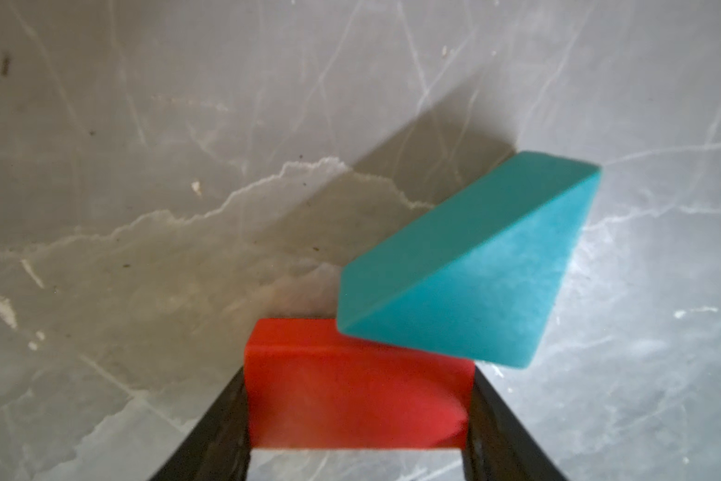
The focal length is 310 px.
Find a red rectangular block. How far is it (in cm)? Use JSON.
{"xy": [337, 392], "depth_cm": 7.8}
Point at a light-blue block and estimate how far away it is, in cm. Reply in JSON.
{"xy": [455, 289], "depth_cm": 5.9}
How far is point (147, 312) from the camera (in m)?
0.093
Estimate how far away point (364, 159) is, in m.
0.081
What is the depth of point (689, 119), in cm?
7.7
